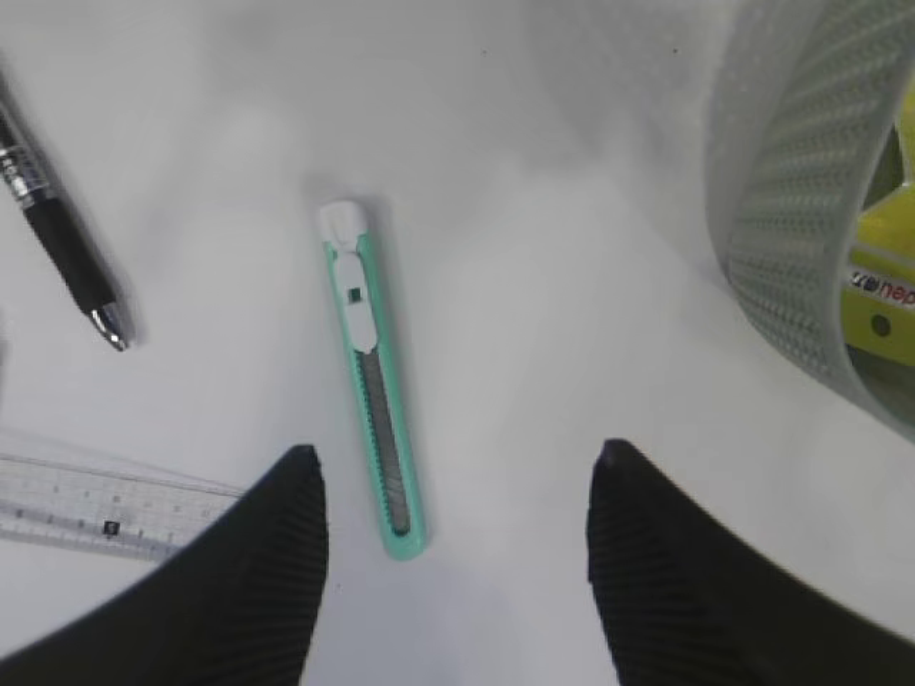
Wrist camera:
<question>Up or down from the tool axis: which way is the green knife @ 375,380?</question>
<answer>down</answer>
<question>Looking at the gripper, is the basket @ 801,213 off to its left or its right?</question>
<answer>right</answer>
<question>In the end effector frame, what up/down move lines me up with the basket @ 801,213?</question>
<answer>up by 0.9 inches</answer>
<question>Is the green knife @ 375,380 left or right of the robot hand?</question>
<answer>left</answer>
